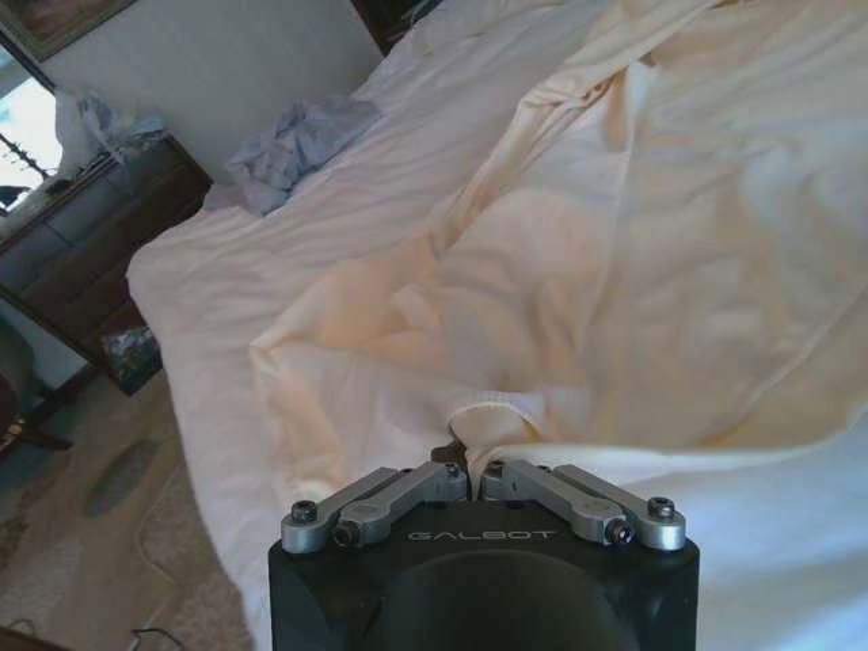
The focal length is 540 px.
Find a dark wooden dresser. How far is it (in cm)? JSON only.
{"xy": [64, 263], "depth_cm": 267.3}
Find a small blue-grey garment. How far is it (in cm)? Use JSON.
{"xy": [312, 132], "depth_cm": 122.1}
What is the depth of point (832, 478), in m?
0.27
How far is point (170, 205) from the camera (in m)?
2.86
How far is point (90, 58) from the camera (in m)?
2.91
